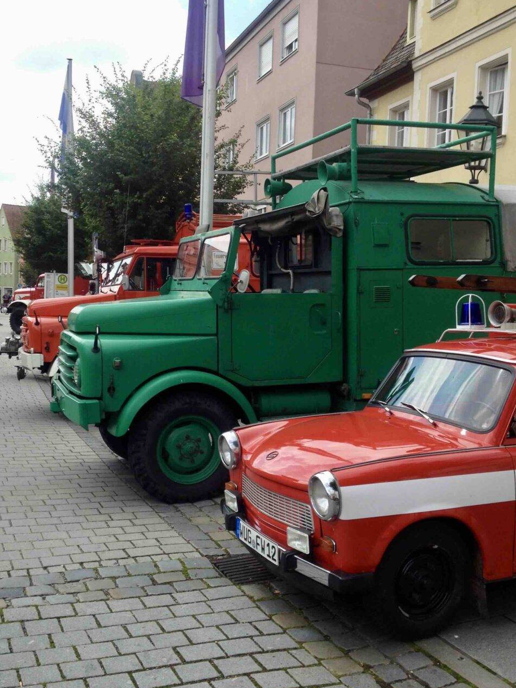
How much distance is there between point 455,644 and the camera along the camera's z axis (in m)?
4.17

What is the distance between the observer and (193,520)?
21.2 feet

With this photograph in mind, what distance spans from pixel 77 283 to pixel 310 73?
35.0ft

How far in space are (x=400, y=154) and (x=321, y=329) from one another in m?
1.98

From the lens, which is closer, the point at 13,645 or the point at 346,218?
the point at 13,645

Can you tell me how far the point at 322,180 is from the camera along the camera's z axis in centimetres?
764

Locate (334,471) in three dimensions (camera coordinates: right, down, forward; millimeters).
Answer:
(386, 641, 4038)

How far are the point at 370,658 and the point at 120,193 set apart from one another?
53.9 ft

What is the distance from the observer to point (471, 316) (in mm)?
5540

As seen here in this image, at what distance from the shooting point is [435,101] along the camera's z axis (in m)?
17.2

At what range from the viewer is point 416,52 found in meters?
17.5

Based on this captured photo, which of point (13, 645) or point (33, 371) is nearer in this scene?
point (13, 645)

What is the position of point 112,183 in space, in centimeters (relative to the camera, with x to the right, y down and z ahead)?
(-346, -382, 1909)

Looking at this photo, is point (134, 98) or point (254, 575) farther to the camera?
point (134, 98)

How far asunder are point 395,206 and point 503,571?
155 inches

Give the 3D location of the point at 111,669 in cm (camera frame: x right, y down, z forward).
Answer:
(-71, 156, 386)

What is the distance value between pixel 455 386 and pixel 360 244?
2562 mm

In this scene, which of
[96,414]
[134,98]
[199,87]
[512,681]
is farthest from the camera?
[134,98]

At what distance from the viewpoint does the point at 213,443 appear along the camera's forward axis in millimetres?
6999

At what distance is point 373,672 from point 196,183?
54.9 feet

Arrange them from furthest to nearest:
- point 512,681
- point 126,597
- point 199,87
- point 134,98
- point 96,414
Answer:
point 134,98
point 199,87
point 96,414
point 126,597
point 512,681

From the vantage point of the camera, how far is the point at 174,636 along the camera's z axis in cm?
425

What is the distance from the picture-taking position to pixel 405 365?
5560mm
